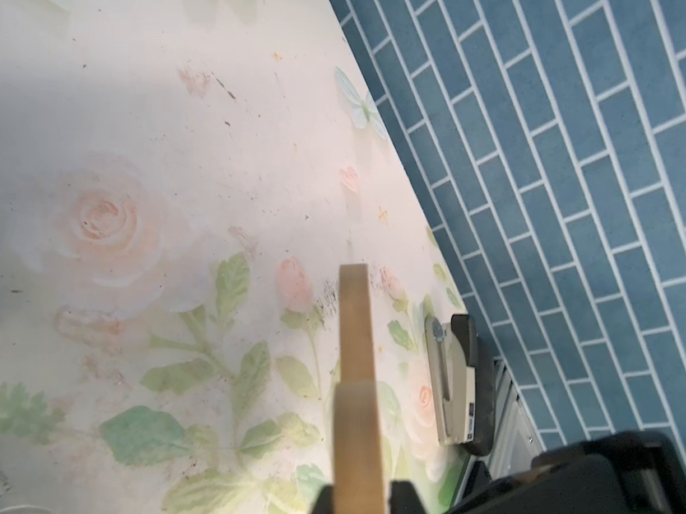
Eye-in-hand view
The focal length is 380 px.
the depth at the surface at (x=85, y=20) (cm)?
28.4 centimetres.
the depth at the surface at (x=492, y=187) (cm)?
58.6 centimetres.
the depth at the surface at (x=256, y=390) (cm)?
28.9 centimetres.
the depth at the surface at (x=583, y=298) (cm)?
57.3 centimetres.
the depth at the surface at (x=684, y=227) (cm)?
47.5 centimetres.
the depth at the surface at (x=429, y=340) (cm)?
48.6 centimetres.
